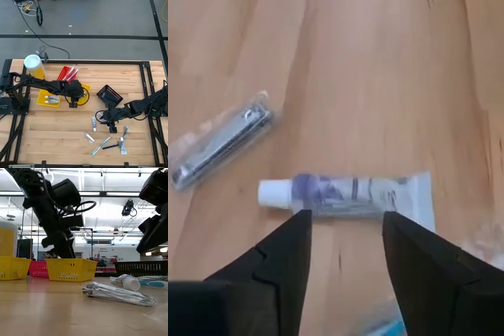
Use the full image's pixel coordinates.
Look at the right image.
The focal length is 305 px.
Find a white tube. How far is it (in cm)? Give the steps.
Location: (346, 194)
Edges: (258, 202), (432, 202)
Span in the image = 432 − 258 = 174 px
Actual span ≈ 9.7 cm
Depth = focal length × actual span ÷ span in the image = 305 × 9.7 ÷ 174 = 17.0 cm
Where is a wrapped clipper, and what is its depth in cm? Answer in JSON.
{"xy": [212, 141], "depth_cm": 20.3}
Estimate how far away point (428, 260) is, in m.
0.070
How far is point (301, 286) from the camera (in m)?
0.085
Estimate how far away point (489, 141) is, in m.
0.197
